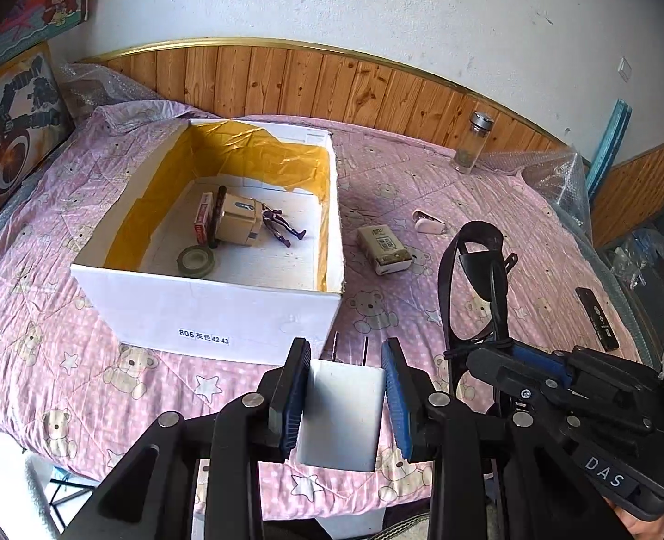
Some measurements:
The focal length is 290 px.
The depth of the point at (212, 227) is 359 millimeters.
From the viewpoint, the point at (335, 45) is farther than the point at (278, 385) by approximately 469 millimeters.
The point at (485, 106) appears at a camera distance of 664 millimeters.
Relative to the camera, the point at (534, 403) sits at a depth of 90 millimeters.
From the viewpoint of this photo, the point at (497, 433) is 60 millimeters away.
